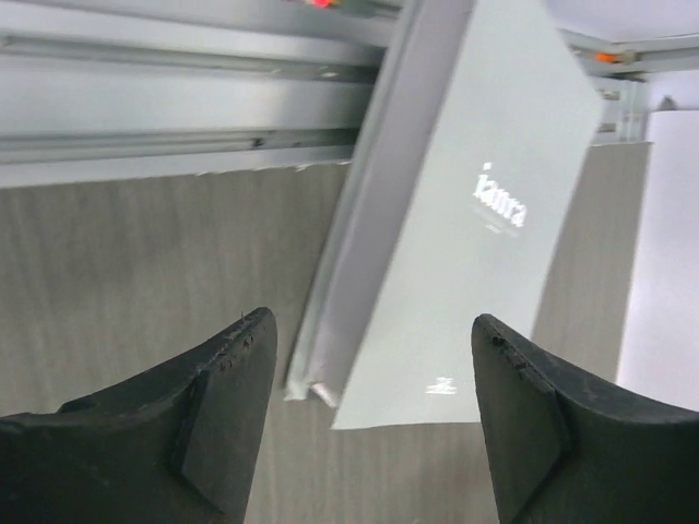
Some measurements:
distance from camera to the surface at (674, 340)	51.2 cm
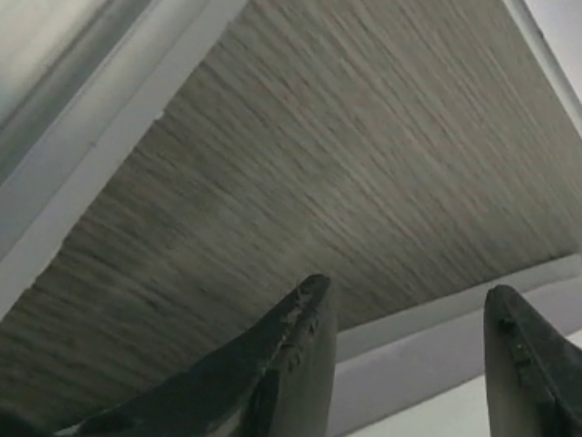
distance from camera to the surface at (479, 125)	20.9 cm
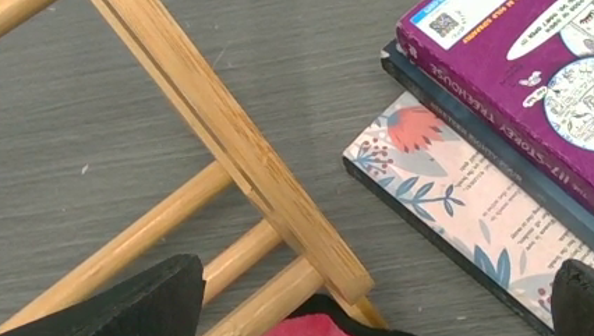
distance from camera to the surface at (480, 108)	29.1 cm
